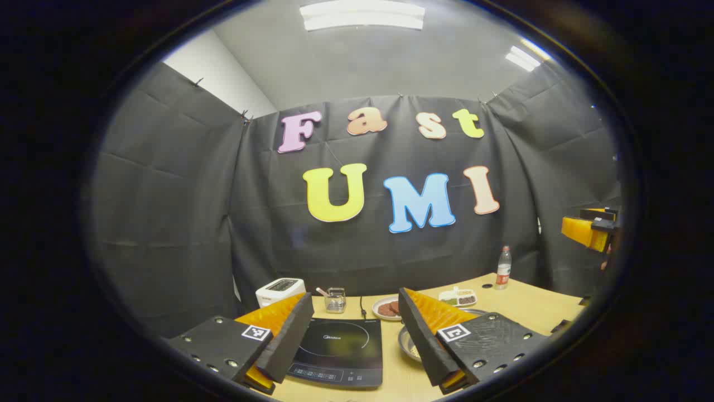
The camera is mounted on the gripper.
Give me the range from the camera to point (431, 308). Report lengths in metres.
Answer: 0.104 metres from the camera.
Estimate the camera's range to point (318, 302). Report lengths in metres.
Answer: Maybe 0.796 metres.
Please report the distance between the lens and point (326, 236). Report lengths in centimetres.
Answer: 94.3 centimetres from the camera.
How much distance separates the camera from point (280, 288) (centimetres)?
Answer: It's 59.3 centimetres away.
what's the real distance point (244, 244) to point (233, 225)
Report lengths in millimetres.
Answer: They're about 161 millimetres apart.
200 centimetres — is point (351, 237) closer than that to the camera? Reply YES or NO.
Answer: YES
